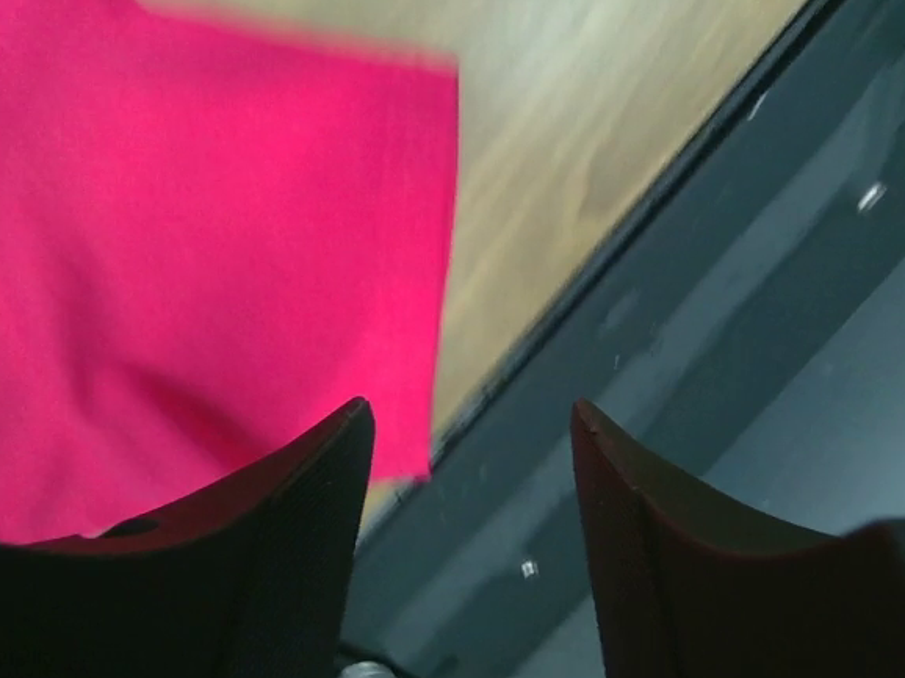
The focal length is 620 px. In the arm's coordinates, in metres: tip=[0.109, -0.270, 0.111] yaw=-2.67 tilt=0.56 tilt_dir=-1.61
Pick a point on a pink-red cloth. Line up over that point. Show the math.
Pink-red cloth: pixel (219, 196)
Spot straight below the gripper: (405, 292)
Gap right in the picture ≈ -0.060 m
Gap up in the picture ≈ 0.039 m
Picture right, in the arm's axes = (cos(yaw), sin(yaw)) = (cos(-2.67), sin(-2.67)) = (-0.891, -0.454)
Picture up, in the arm's axes = (-sin(yaw), cos(yaw)) = (0.454, -0.891)
Move = gap right × picture right + gap up × picture up = -0.060 × (-0.891, -0.454) + 0.039 × (0.454, -0.891) = (0.071, -0.008) m
Goal = tip + move = (0.109, -0.270) + (0.071, -0.008) = (0.180, -0.278) m
Length of the move = √(0.071² + (-0.008)²) = 0.071 m
Lined up before the move (within 0.02 m)? 0.071 ≥ 0.02, so no
